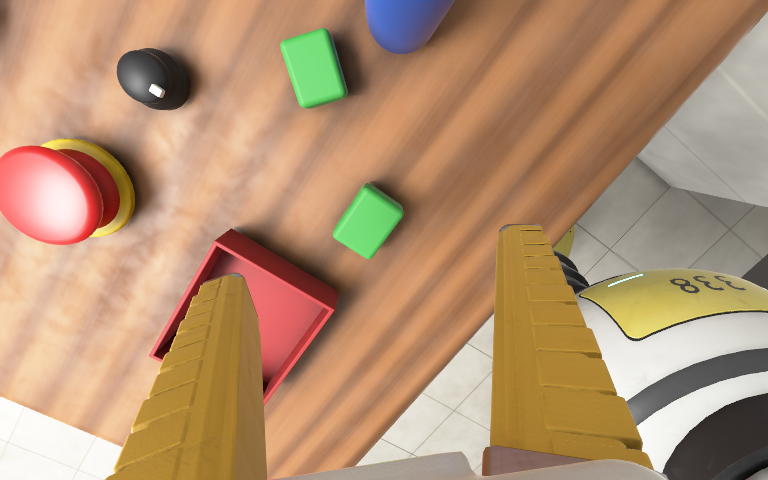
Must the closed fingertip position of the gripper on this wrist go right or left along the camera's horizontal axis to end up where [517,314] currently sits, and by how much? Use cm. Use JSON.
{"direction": "right", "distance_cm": 4.1}

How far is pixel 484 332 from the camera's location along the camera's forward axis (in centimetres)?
132.8

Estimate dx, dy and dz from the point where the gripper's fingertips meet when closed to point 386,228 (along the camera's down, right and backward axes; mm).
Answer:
(-27, 7, -123)

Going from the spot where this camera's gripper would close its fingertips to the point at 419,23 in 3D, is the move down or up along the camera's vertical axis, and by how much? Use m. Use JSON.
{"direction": "up", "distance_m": 0.137}

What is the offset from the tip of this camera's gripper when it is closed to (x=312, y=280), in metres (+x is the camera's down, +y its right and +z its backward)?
(0.022, -0.064, -0.157)

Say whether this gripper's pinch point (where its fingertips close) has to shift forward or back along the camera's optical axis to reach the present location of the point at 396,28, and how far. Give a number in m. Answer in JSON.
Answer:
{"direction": "forward", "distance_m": 0.035}

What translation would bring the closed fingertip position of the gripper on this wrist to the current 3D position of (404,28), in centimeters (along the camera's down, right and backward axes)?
(-14.1, 1.7, -3.1)

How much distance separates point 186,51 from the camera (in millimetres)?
268

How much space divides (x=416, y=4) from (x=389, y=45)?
0.10 meters

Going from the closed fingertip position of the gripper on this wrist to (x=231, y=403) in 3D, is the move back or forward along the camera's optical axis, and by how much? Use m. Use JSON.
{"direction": "back", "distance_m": 0.086}

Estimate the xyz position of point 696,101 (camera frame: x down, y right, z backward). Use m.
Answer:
(-0.282, 0.636, -0.688)

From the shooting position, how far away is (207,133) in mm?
288

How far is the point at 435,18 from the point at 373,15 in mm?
44

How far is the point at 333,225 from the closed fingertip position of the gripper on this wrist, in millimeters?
159

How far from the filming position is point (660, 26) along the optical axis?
0.885 ft

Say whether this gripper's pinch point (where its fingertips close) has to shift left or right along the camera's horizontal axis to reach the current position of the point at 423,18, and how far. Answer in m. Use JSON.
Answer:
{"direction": "right", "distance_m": 0.026}

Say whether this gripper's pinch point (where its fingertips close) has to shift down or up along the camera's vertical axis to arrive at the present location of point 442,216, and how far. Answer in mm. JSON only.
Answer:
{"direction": "up", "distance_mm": 39}

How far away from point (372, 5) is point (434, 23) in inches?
1.48

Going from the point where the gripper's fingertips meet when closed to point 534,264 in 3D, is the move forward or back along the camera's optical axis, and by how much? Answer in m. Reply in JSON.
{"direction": "back", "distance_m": 0.053}

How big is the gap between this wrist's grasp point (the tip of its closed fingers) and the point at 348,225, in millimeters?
127
